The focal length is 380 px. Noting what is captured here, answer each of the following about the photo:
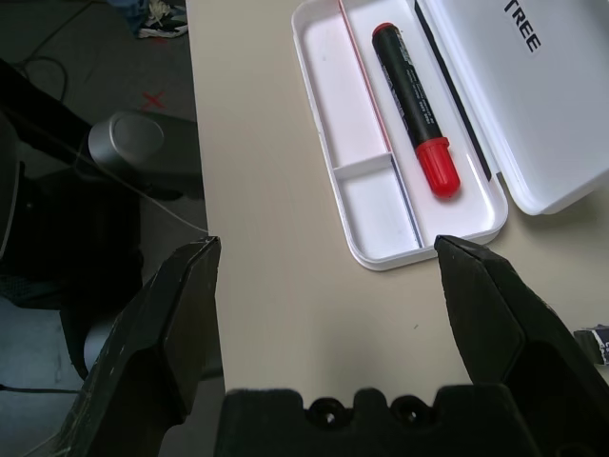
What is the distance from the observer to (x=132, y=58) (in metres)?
1.40

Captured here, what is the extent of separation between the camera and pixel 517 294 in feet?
0.28

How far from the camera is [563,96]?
0.511ft

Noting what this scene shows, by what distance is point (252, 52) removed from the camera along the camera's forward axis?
282 millimetres

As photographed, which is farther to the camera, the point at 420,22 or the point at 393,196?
the point at 420,22

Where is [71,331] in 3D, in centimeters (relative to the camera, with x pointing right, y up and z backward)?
(-22.5, -10.3, -37.0)

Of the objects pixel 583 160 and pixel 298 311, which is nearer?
pixel 583 160

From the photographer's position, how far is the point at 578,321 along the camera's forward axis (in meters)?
0.18

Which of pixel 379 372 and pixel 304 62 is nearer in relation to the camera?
pixel 379 372

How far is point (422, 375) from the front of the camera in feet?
0.63

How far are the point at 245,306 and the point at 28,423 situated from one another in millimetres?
1218

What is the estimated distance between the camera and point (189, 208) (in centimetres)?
107.0

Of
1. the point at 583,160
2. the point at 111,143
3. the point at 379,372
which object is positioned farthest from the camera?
the point at 111,143

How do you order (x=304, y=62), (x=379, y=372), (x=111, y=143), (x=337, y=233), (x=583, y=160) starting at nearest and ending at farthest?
(x=583, y=160) < (x=379, y=372) < (x=337, y=233) < (x=304, y=62) < (x=111, y=143)

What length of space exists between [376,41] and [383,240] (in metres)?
0.13

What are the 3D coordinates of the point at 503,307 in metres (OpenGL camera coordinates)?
(0.046, -0.018, -0.083)

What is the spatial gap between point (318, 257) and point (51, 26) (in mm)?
1932

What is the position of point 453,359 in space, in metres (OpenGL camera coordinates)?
(0.079, -0.067, -0.190)

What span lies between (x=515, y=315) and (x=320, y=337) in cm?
14.0

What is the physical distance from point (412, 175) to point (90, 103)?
1.49 m

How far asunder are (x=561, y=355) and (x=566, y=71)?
0.13 m

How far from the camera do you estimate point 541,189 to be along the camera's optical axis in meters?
0.18

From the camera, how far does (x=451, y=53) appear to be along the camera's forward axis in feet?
0.76
